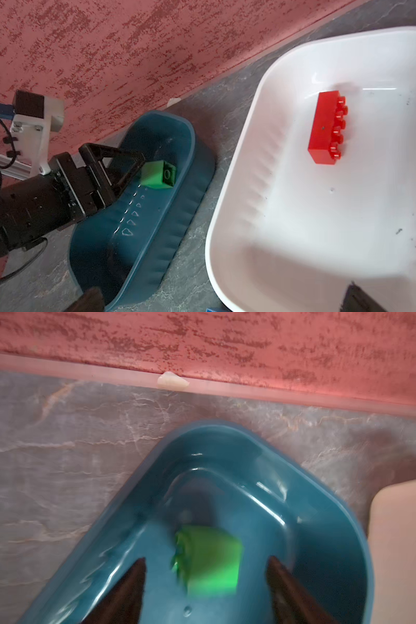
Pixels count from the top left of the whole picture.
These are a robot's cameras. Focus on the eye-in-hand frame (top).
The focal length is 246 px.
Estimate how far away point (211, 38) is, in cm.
38.6
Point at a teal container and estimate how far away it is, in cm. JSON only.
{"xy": [176, 215], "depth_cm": 29.7}
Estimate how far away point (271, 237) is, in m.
0.260
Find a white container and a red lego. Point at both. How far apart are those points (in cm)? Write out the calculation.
White container: at (365, 253), depth ~ 20.9 cm
Red lego: at (326, 129), depth ~ 23.7 cm
Offset across the image ~ 10.5 cm
Depth offset = 23.7 - 20.9 = 2.8 cm
Distance = sqrt(offset across the image**2 + depth offset**2) = sqrt(10.5**2 + 2.8**2) = 10.9 cm
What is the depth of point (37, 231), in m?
0.233
